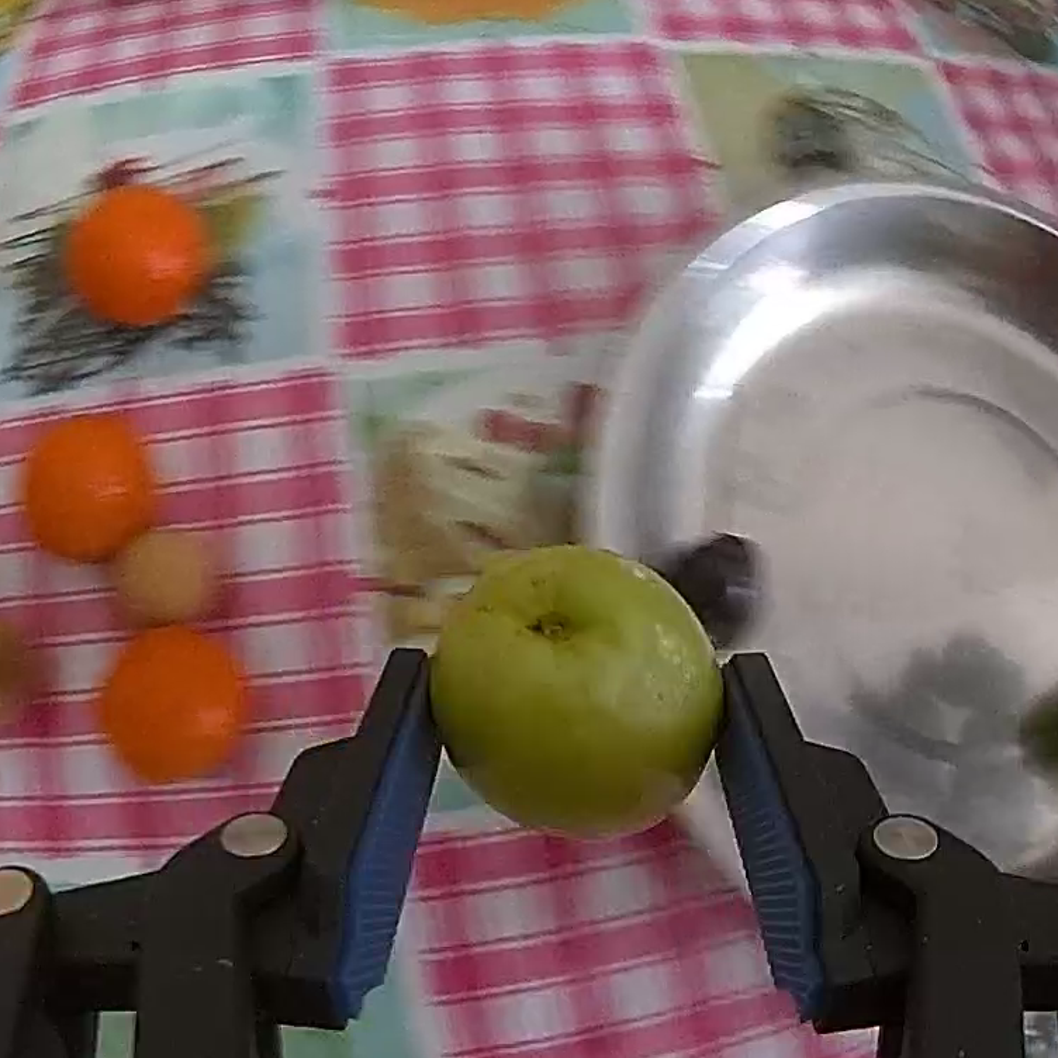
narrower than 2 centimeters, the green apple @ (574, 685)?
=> no
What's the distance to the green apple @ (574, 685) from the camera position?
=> 9.7 centimeters
